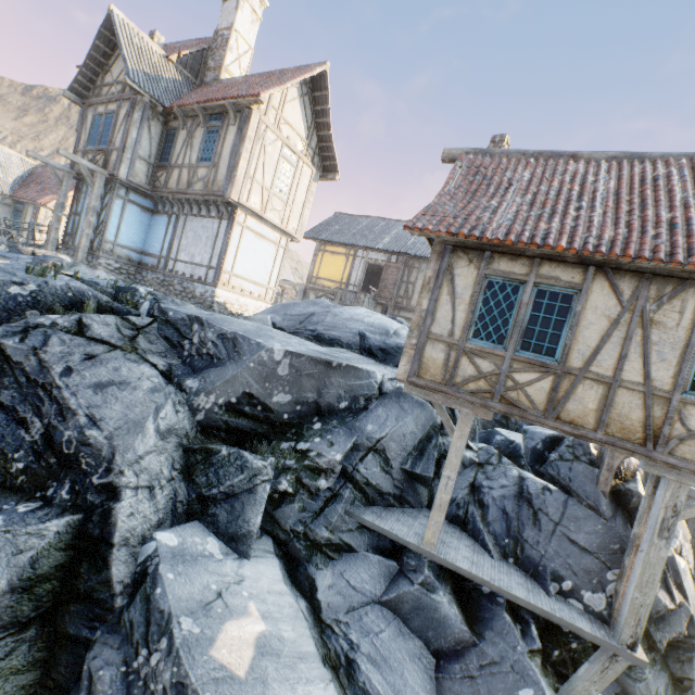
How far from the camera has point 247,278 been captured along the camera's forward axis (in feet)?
43.5

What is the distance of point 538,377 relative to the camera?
6195 millimetres

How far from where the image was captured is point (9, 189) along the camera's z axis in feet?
71.4

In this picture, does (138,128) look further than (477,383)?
Yes

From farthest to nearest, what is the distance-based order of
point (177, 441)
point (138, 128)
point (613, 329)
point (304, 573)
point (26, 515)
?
point (138, 128)
point (304, 573)
point (177, 441)
point (613, 329)
point (26, 515)

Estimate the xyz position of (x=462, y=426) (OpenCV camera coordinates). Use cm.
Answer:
(224, 154, 680)

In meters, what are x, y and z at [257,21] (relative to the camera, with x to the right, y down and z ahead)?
(-4.21, -15.35, 16.34)

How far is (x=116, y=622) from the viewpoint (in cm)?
505

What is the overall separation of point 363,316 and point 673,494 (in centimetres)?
760

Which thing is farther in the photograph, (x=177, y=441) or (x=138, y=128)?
(x=138, y=128)

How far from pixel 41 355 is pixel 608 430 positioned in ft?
31.2

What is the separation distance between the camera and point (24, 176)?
76.4ft

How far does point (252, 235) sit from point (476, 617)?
12.8 metres

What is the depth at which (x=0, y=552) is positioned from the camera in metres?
4.59

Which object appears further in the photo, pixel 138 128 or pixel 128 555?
pixel 138 128

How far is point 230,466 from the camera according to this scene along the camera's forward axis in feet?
21.9

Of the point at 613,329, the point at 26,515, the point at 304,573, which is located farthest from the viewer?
the point at 304,573

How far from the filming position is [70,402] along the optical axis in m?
5.66

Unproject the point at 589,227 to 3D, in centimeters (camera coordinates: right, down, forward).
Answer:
(426, -212, 612)

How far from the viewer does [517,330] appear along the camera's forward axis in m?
6.36

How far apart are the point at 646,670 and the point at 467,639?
5.12 m

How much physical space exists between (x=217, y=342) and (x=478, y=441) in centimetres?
912

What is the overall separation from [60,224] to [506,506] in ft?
61.6
